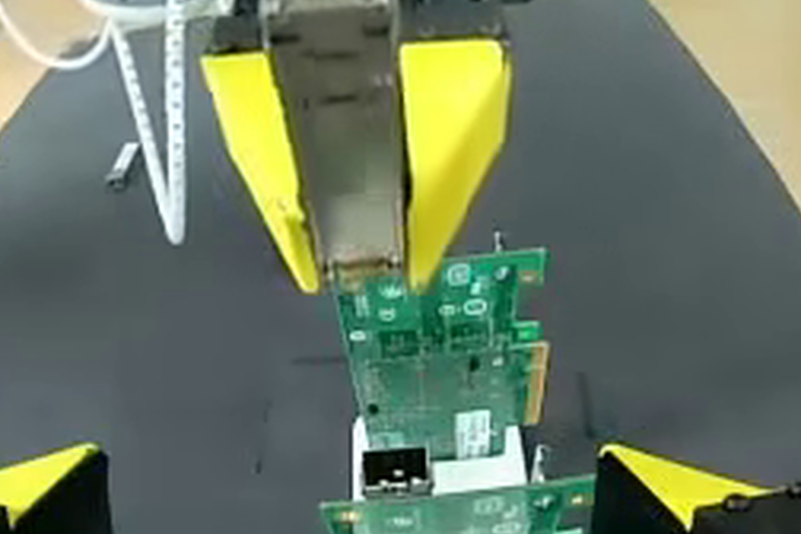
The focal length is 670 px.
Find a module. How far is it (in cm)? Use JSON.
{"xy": [449, 370], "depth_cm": 22.9}
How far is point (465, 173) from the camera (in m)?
0.10
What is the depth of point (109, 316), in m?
0.40
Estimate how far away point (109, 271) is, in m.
0.43
